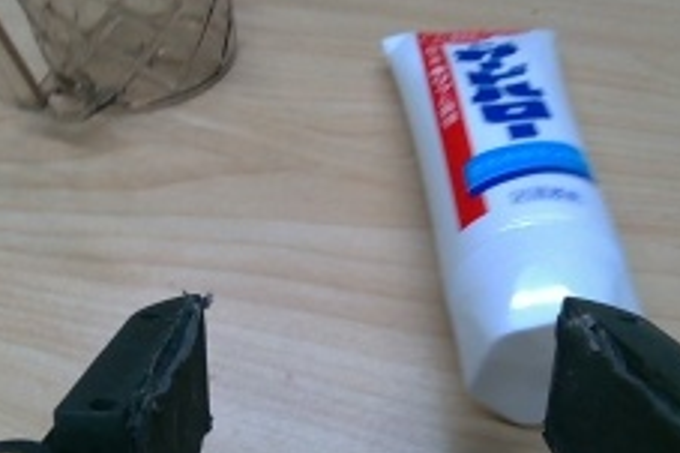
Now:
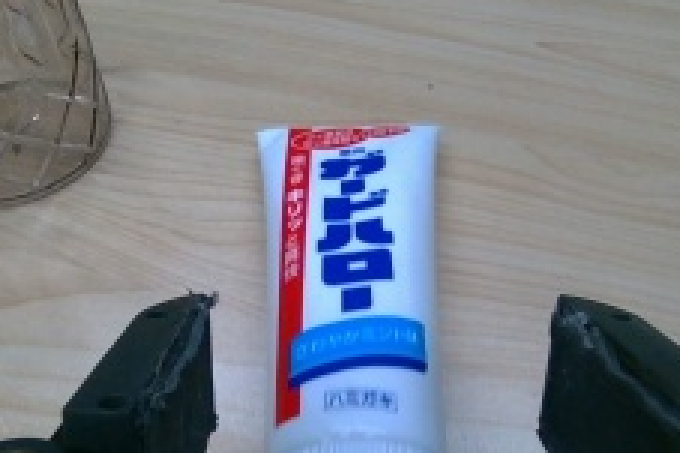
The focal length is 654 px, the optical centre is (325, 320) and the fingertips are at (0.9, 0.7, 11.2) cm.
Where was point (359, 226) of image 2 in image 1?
[507, 88]
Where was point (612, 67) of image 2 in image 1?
out of view
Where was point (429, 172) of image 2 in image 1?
[559, 58]
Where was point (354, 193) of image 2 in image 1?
[494, 68]
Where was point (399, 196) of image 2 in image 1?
[539, 68]
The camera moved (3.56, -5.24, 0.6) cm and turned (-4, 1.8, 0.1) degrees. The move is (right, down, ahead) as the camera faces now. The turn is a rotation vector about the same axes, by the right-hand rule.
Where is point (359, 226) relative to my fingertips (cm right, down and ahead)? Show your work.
Same point in image 1: (507, 88)
Lens distortion: small
Corrected for the turn = (507, 88) rotated by (4, -1.8, -0.1) degrees = (489, 37)
Parallax in y = 37 - 226 = -189 px
Pixels from centre = 37 - 320 = -283 px
Depth = (focal length × move down - pixels from centre × move ahead) / parallax = (654 × (-5.24) - (-283) × 0.6) / (-189) = (-3426.96 - (-169.8)) / (-189) = -3257.16 / (-189) = 17.2 cm
Right of the camera = (x - centre x) × depth / focal length = (359 - 325) × 17.2 / 654 = 0.9 cm
Down from the camera = (y - centre y) × depth / focal length = (226 - 320) × 17.2 / 654 = -2.5 cm
From the fingertips = (right, down, depth) - fingertips = (0.9, -2.5, 17.2) - (0.9, 0.7, 11.2) = (0.0, -3.2, 6.0) cm
Would the fingertips close on that exact spot? no
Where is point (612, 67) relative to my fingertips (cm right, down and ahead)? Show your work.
Same point in image 1: out of view, so can't triangulate
Estimated depth ≈ 24.9 cm
Right of the camera = (x - centre x) × depth / focal length = (612 - 325) × 24.9 / 654 = 10.9 cm
Down from the camera = (y - centre y) × depth / focal length = (67 - 320) × 24.9 / 654 = -9.6 cm
From the fingertips = (right, down, depth) - fingertips = (10.9, -9.6, 24.9) - (0.9, 0.7, 11.2) = (10.0, -10.3, 13.7) cm
Would the fingertips close on that exact spot? no
